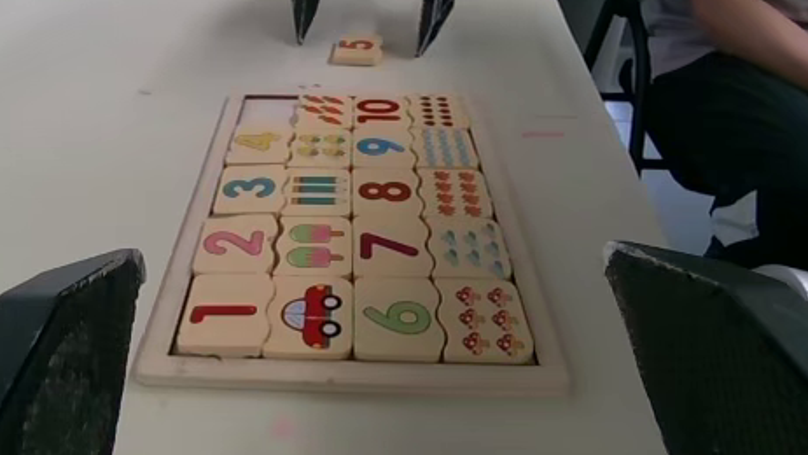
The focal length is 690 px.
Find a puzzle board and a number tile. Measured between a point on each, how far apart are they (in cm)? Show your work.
Puzzle board: pixel (352, 254), depth ~ 25.2 cm
Number tile: pixel (399, 328), depth ~ 22.0 cm
Gap in the image plane ~ 2.4 cm
Depth gap = 25.2 - 22.0 = 3.2 cm
Distance = sqrt(gap in the image plane**2 + depth gap**2) = sqrt(2.4**2 + 3.2**2) = 4.0 cm
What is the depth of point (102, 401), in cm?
8.5
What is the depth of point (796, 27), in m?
0.899
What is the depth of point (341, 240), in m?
0.257
